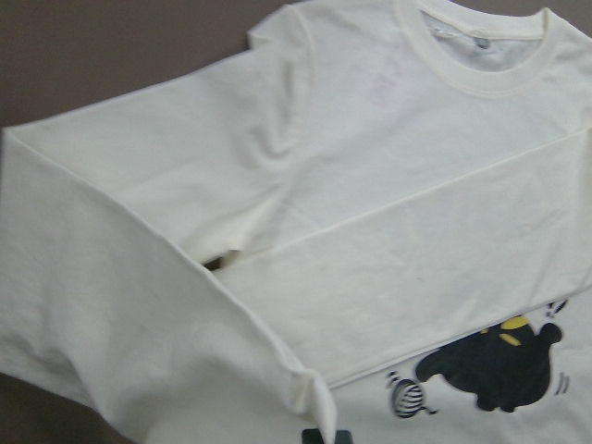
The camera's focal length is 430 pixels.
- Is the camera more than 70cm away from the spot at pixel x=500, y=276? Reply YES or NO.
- NO
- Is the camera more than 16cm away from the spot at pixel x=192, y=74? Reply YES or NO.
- YES
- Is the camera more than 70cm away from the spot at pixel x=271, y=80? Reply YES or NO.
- NO
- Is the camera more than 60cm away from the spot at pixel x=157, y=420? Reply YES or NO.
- NO
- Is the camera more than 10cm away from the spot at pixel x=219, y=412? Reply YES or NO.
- YES
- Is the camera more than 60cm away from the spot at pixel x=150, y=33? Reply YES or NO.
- NO
